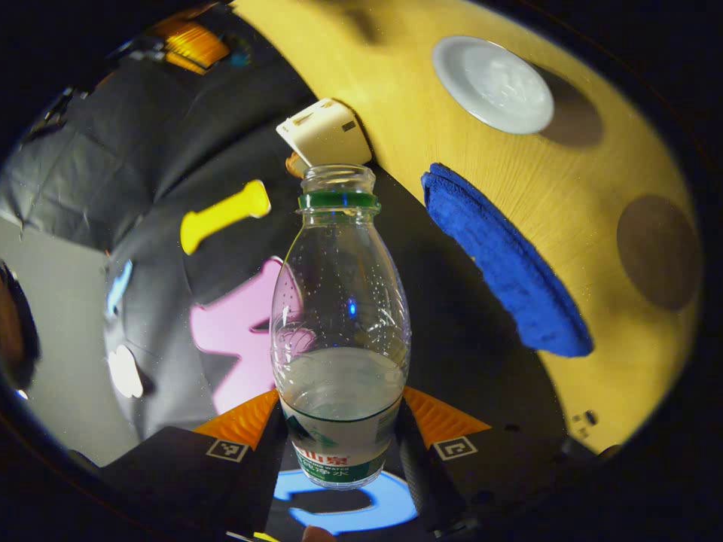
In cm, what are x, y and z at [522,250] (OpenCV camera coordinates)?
(20.5, -3.1, 26.0)

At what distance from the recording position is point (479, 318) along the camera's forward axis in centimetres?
38.8

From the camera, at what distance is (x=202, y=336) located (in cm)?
44.4

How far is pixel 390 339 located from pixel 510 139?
0.218 meters

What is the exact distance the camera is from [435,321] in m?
0.396

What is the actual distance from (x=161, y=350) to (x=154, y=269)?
11.84 inches

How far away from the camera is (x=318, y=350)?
8.7cm

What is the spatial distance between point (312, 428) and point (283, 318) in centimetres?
6.0

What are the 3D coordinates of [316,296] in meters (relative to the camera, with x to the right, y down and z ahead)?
(-0.016, 0.011, 0.089)

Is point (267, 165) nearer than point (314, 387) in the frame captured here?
No

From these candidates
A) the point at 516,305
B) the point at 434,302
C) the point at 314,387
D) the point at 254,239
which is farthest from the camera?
the point at 254,239

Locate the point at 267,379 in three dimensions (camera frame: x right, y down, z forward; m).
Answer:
(-0.169, 0.229, 0.386)

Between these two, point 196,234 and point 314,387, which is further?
point 196,234

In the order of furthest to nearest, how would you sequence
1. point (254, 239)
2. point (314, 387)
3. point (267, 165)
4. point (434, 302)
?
point (267, 165)
point (254, 239)
point (434, 302)
point (314, 387)

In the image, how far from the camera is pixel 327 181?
9.1 cm

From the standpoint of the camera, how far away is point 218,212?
1.943 feet

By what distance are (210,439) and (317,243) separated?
3.98 inches

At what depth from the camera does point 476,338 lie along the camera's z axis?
376 millimetres

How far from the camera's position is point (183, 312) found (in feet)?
1.580

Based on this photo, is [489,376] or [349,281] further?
[489,376]

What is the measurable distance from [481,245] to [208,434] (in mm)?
401

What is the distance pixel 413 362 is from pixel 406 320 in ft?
1.037

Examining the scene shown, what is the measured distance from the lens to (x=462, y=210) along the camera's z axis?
338mm
